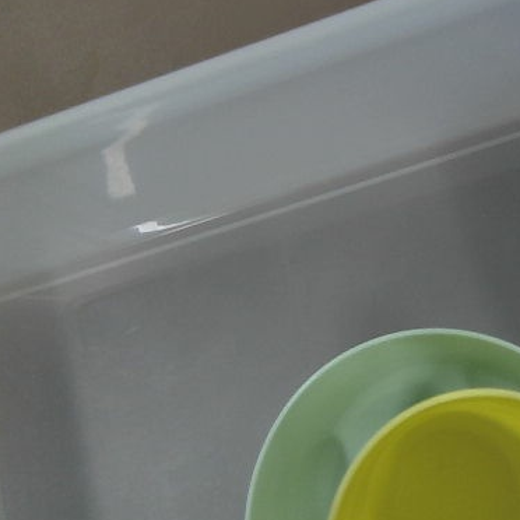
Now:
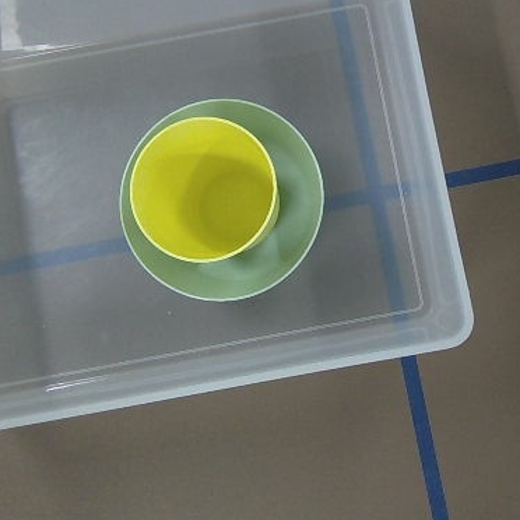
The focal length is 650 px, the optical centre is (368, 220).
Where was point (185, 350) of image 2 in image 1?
out of view
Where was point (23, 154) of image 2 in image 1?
[86, 422]
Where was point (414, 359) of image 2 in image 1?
out of view
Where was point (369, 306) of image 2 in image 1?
out of view
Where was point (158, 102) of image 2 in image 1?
[288, 315]
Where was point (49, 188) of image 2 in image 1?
[130, 477]
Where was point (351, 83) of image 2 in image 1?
out of view
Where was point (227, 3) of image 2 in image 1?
[387, 140]
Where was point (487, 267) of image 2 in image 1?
out of view
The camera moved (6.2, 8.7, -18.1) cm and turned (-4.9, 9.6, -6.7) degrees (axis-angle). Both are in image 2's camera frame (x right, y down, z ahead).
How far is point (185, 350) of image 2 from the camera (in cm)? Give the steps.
Match in image 1: out of view, so can't triangulate
Estimated depth ≈ 41.3 cm
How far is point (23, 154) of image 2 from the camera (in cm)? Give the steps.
Match in image 1: (86, 422)
Lens distortion: small
Without the rotation = (86, 422) rotated by (4.9, -9.6, 6.7) degrees = (-68, 336)
Parallax in y = 336 - 154 = 182 px
Pixels from centre = 336 - 220 = 116 px
Depth = (focal length * move down - pixels from centre * move ahead) / parallax = (650 * 8.7 - 116 * (-18.1)) / 182 = (5655 - (-2099.6)) / 182 = 7754.6 / 182 = 42.6 cm
